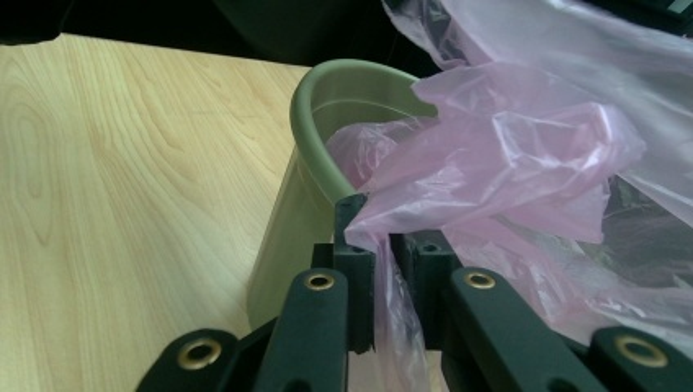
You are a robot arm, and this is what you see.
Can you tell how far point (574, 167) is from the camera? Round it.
approx. 11 cm

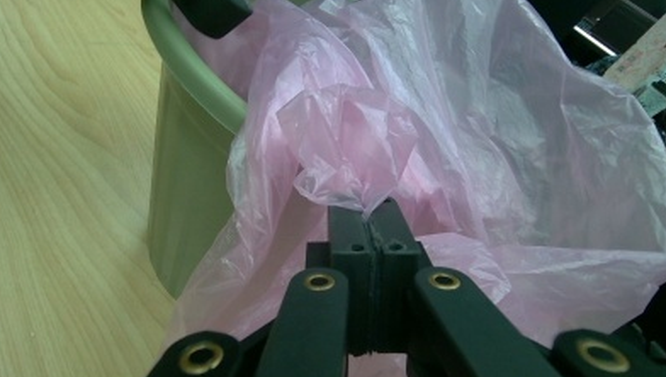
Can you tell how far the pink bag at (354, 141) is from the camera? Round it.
approx. 12 cm

